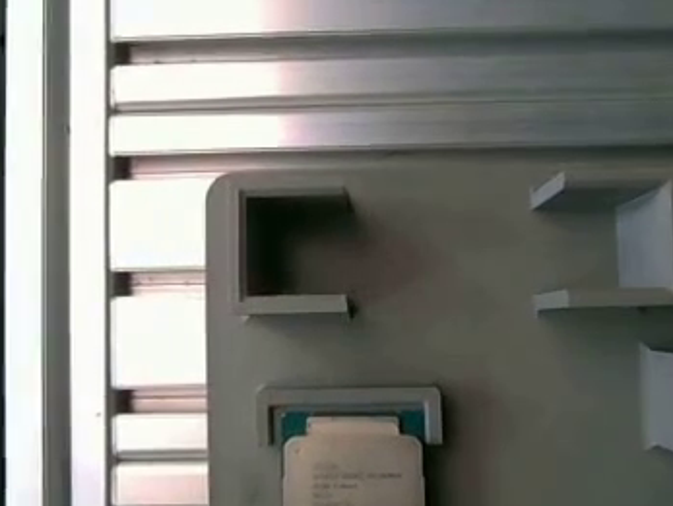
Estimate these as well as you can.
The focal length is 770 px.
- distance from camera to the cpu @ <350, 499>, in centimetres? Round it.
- 23 centimetres.
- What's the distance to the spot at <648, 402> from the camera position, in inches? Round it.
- 10 inches.
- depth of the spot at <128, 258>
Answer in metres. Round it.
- 0.26 metres.
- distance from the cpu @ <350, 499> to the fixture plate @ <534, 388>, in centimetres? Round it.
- 7 centimetres.
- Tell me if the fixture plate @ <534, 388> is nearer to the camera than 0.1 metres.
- Nope.
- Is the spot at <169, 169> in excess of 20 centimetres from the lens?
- Yep.
